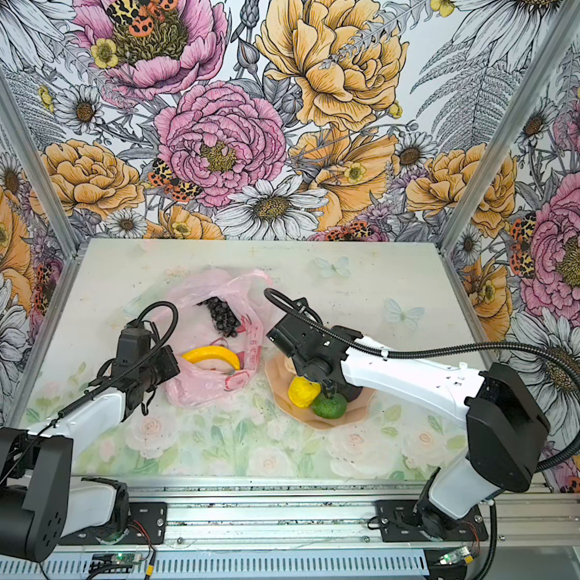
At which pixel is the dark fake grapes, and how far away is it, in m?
(226, 321), 1.020 m
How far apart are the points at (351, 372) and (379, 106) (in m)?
0.686
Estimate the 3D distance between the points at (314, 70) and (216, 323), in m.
0.644
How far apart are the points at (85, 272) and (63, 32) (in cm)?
61.9
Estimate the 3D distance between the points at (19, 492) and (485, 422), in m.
0.523
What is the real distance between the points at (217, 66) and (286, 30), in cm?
16.2
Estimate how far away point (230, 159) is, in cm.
105.2
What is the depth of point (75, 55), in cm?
85.0
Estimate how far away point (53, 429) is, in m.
0.483
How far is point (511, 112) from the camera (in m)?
0.935
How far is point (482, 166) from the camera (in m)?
1.053
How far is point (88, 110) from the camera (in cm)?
94.6
